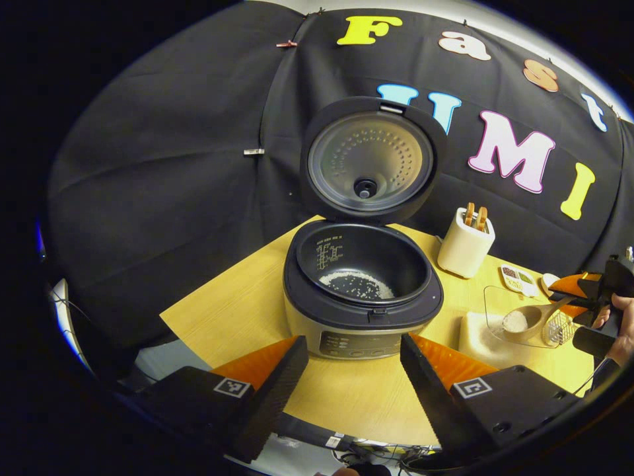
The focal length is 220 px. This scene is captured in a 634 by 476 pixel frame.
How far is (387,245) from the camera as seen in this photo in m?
0.369

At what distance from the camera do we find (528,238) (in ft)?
1.769

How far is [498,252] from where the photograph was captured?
63.7 cm

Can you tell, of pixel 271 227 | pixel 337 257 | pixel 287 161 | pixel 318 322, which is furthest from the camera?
pixel 271 227

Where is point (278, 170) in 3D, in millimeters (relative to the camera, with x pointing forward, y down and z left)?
(983, -371, 201)

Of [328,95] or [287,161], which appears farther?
[287,161]

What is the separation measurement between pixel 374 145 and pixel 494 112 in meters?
0.696

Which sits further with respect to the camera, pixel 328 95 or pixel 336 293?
pixel 328 95

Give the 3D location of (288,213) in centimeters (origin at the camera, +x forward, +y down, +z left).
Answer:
(106.2, -13.8, 14.9)

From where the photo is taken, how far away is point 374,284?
0.378m

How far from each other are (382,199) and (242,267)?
13.51 inches

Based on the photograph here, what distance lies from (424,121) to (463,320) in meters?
0.417

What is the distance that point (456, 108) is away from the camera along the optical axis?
52.3 cm

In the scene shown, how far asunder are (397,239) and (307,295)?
0.211 m

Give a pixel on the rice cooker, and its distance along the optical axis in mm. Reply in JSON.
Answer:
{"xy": [361, 311], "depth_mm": 210}

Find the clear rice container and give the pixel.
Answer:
(493, 334)

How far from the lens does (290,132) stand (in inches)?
35.35

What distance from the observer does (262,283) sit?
0.420 meters

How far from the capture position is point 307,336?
23.1cm

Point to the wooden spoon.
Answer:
(531, 317)
